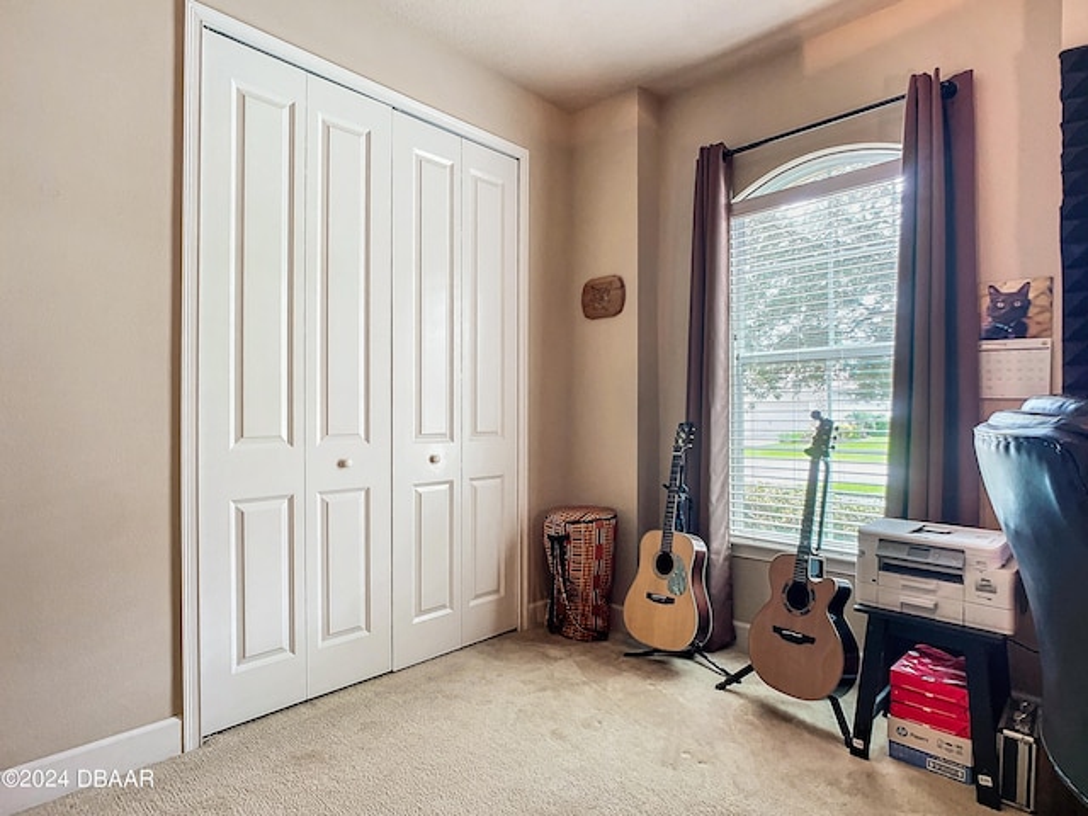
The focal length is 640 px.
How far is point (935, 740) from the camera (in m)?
1.924
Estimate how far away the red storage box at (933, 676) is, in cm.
197.9
